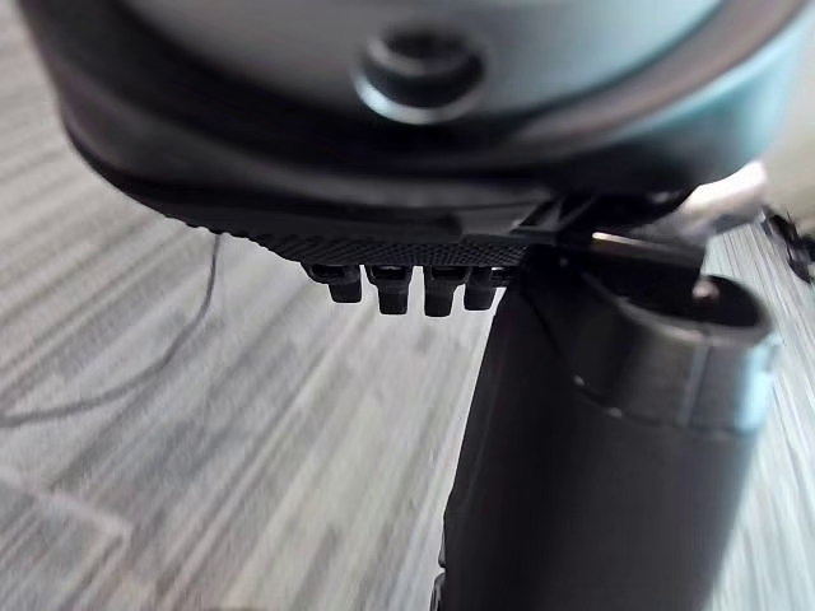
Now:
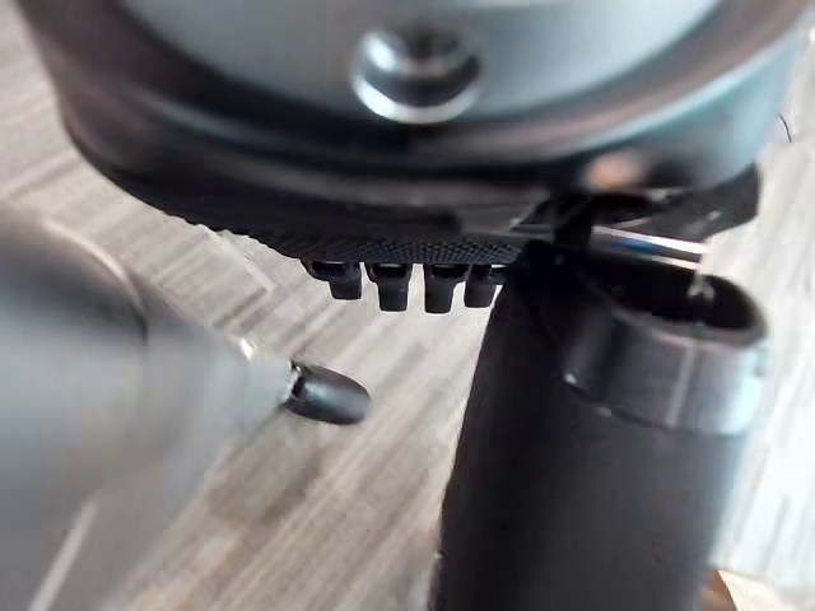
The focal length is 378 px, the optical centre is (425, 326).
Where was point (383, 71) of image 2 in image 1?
moved
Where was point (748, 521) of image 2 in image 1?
hidden
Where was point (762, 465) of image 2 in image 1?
hidden
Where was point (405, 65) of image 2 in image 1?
moved
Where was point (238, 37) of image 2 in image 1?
moved
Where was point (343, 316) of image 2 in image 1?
[222, 550]
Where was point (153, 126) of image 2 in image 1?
on the gripper
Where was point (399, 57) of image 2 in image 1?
moved
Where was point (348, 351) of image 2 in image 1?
[236, 593]
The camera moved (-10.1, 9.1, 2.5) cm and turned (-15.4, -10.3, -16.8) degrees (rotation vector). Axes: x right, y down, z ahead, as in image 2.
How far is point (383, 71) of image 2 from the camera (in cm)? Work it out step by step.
Match in image 1: it moved, so can't triangulate
Depth ~ 4.6 cm
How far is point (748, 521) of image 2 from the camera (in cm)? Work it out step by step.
Match in image 1: hidden, so can't triangulate
Depth ~ 77.6 cm
